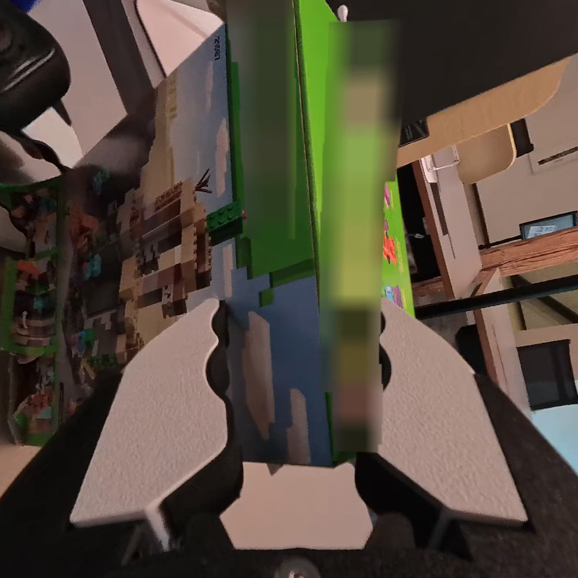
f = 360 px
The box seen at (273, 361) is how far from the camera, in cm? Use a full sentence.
In this image, the depth of the box seen at (273, 361) is roughly 11.9 centimetres.
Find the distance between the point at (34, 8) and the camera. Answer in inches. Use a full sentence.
The distance between the lens and the point at (34, 8) is 13.8 inches.
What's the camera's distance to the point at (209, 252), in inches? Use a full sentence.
The point at (209, 252) lies at roughly 5.9 inches from the camera.
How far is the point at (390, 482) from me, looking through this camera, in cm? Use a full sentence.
From the viewpoint of this photo, the point at (390, 482) is 6.4 centimetres away.
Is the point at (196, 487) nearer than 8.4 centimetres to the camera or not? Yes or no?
Yes.
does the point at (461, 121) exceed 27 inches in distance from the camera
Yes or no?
No.
